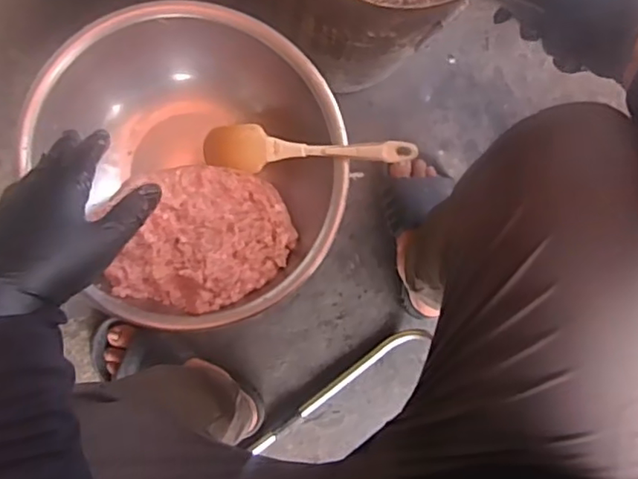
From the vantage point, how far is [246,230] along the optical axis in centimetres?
59.1

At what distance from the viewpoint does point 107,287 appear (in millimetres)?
572

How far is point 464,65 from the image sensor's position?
97.8 cm

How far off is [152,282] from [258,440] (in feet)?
1.419

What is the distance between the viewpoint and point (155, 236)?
58.3cm

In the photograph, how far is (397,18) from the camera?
0.621 meters

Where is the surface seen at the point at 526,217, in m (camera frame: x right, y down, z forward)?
(0.160, -0.017, 0.454)

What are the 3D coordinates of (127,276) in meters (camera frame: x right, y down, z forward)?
(-0.187, 0.036, 0.576)

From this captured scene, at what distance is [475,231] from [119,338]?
0.586 metres

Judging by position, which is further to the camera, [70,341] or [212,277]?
[70,341]

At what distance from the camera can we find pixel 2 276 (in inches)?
13.59

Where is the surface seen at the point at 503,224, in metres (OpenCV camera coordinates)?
(0.147, -0.012, 0.469)

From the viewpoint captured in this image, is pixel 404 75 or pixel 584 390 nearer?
pixel 584 390

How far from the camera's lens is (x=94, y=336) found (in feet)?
2.862

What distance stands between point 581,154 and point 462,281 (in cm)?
14.0

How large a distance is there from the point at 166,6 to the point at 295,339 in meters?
0.541

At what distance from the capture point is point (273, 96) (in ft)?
1.924

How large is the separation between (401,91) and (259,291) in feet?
1.652

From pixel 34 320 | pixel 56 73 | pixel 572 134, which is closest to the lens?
pixel 34 320

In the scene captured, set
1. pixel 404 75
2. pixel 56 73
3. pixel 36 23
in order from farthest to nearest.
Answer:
1. pixel 404 75
2. pixel 36 23
3. pixel 56 73

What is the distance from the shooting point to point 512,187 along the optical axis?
467 mm

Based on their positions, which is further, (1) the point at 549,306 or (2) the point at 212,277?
(2) the point at 212,277

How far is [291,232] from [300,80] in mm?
153
